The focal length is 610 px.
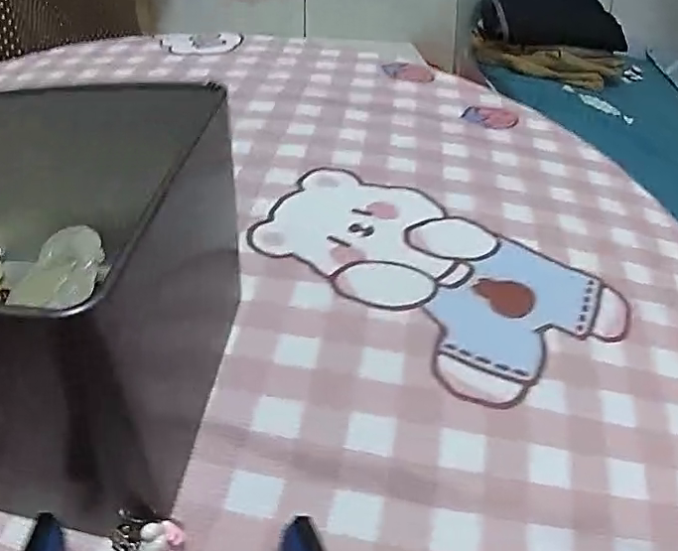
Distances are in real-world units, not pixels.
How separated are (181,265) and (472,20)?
141.7 centimetres

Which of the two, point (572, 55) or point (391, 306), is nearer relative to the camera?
point (391, 306)

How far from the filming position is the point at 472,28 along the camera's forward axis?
4.441 feet

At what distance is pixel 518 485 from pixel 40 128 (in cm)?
16.2

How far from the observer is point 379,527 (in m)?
0.131

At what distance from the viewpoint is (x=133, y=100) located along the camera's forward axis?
0.155 metres

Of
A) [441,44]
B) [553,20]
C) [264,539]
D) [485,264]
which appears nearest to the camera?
[264,539]

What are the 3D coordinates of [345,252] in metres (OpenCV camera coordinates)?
(0.003, -0.008, 0.211)

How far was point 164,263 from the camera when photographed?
10.9 cm

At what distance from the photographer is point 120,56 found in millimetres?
376

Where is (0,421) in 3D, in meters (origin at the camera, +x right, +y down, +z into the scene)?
(-0.061, 0.026, 0.097)

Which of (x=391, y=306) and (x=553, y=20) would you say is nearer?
(x=391, y=306)

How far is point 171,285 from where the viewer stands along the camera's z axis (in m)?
0.115

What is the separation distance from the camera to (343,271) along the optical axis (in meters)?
0.202

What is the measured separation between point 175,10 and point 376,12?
1.587ft

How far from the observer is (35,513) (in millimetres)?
119

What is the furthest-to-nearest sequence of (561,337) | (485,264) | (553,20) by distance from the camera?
(553,20) > (485,264) > (561,337)

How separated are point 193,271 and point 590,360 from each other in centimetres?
12.4

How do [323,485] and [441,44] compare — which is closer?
[323,485]

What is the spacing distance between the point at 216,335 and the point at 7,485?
66mm

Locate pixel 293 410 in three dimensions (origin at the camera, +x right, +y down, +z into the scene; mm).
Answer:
(-11, 35, 155)

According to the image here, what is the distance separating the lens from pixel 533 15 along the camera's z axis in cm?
117.7

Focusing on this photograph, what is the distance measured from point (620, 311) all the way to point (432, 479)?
0.338ft
